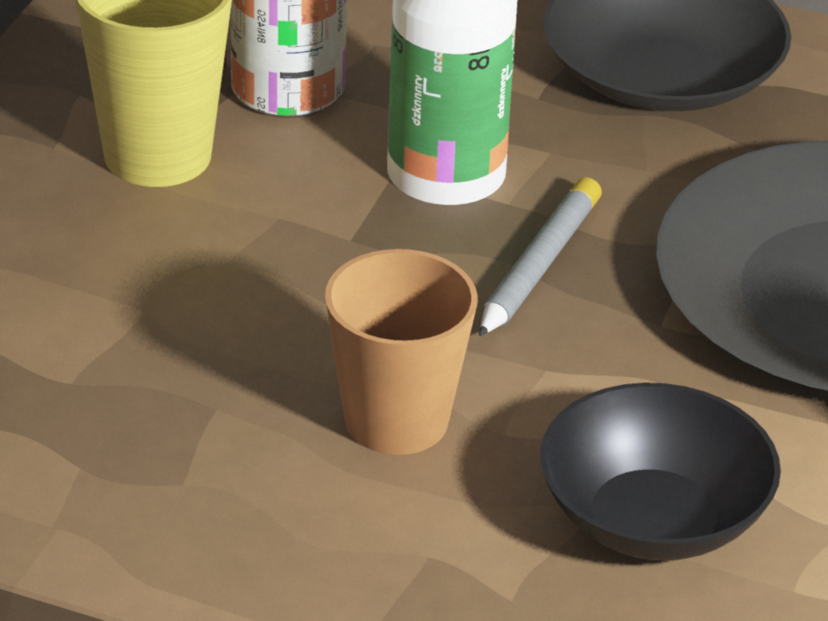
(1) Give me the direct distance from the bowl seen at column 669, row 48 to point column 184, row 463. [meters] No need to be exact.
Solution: ~0.5 m.
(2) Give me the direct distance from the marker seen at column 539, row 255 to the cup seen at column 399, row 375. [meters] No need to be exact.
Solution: ~0.2 m.
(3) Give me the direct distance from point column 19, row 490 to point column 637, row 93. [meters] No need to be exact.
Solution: ~0.4 m.
